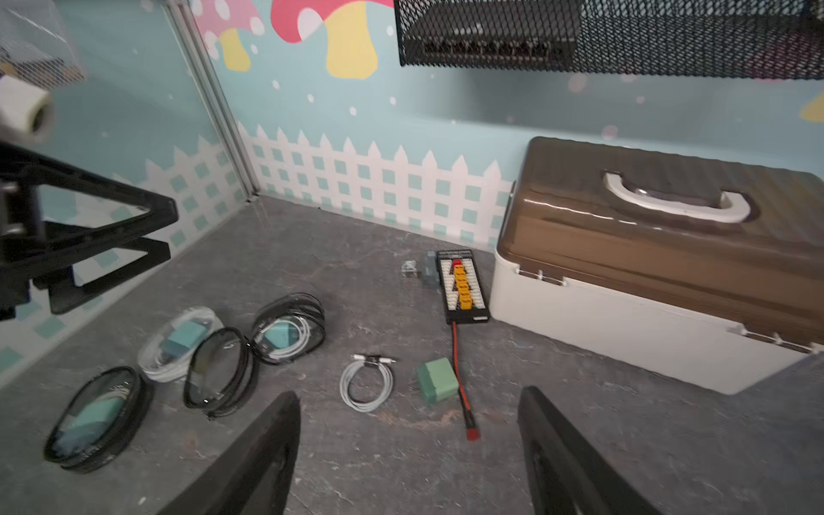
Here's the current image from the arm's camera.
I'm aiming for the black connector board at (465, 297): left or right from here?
Right.

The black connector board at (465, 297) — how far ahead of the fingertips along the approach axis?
32 centimetres.

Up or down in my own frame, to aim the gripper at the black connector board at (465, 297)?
Down.

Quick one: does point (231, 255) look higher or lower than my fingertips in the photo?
Higher.

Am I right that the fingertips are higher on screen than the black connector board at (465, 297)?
No.

